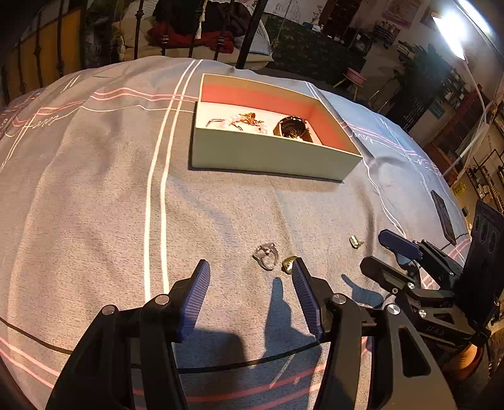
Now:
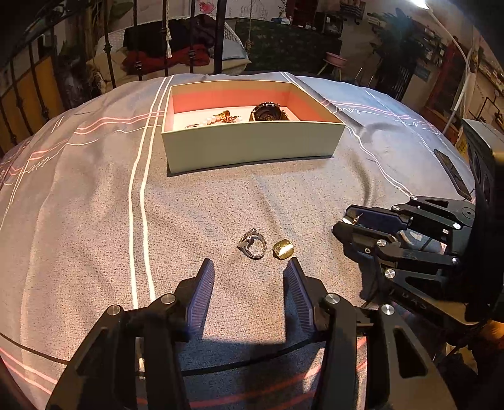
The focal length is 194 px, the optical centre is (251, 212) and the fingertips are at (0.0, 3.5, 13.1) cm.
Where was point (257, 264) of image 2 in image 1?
[268, 275]
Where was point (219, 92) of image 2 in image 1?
[248, 91]
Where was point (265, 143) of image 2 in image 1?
[289, 160]
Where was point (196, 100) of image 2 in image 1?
[224, 94]
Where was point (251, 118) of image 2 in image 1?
[277, 128]
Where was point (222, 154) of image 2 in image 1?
[247, 161]
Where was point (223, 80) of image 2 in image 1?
[253, 80]
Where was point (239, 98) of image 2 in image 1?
[266, 102]
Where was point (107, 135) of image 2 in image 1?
[126, 108]
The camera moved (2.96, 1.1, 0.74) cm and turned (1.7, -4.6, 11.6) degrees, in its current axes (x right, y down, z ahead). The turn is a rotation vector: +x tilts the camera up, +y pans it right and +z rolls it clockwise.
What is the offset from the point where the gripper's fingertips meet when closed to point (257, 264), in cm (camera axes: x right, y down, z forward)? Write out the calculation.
Match in image 1: (268, 275)
Lens distortion: small
Corrected for the turn = (268, 275) rotated by (-1.7, 4.6, -11.6) degrees = (297, 276)
Disparity in x = 297 - 257 = 40 px
Pixels from centre = 297 - 251 = 46 px
Depth = (focal length × move right - pixels from centre × move ahead) / disparity = (194 × 2.96 - 46 × 0.74) / 40 = (574.24 - 34.04) / 40 = 540.2 / 40 = 13.5 cm
Right of the camera = (x - centre x) × depth / focal length = (257 - 251) × 13.5 / 194 = 0.4 cm
Down from the camera = (y - centre y) × depth / focal length = (264 - 212) × 13.5 / 194 = 3.6 cm
Offset = (right, down, depth) - fingertips = (0.4, 3.6, 13.5) - (0.0, 3.5, 13.1) = (0.4, 0.1, 0.4) cm
Would the fingertips close on that exact spot? yes
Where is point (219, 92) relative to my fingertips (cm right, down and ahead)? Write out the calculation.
Match in image 1: (248, 91)
Lens distortion: too large to triangulate
Depth by eye ≈ 25.2 cm
Right of the camera ≈ -4.9 cm
Down from the camera ≈ -18.3 cm
Offset = (right, down, depth) - fingertips = (-4.9, -18.3, 25.2) - (0.0, 3.5, 13.1) = (-4.9, -21.8, 12.1) cm
Would the fingertips close on that exact spot? no
